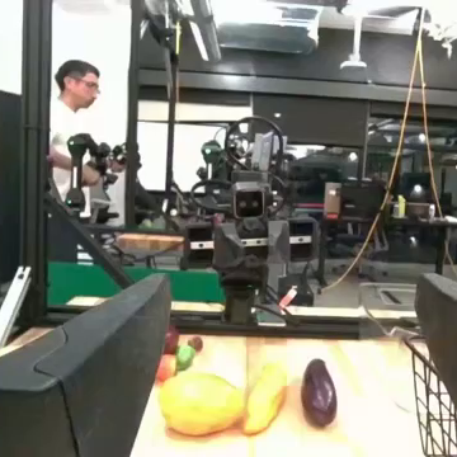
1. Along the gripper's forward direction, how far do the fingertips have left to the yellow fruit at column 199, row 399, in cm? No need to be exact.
25
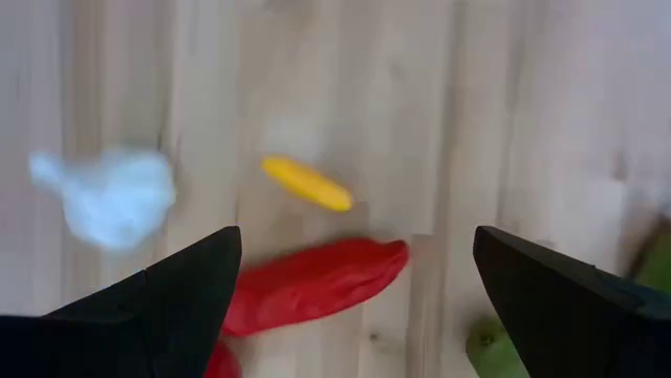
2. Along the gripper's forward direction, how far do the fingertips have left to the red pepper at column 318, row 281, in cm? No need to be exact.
7
